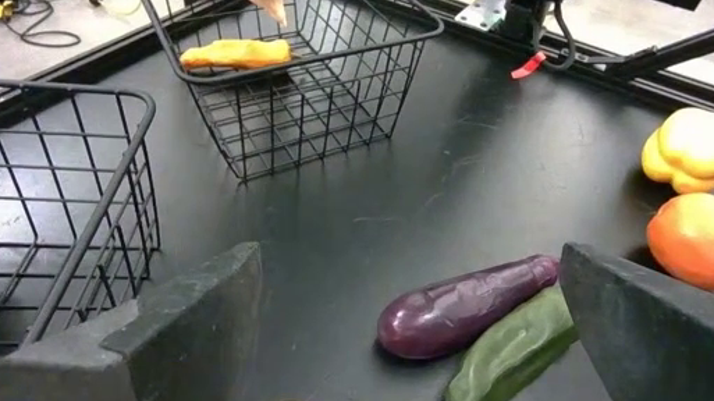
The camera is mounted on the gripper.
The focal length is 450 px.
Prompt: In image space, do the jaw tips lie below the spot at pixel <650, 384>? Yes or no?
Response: No.

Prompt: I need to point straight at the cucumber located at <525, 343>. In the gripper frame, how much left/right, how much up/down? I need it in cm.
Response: The in-plane displacement from the gripper axis to the cucumber located at <525, 343> amounts to 8.6 cm to the right and 13.7 cm down.

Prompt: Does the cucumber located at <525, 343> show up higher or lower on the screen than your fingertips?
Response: In the picture, the cucumber located at <525, 343> appears lower than the fingertips.

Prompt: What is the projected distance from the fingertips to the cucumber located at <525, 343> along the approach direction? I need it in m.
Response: 0.137 m more.

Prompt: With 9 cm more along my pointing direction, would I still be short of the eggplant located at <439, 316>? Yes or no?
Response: yes

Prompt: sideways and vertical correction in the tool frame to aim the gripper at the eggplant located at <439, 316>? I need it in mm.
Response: Move 32 mm to the right and 123 mm down.

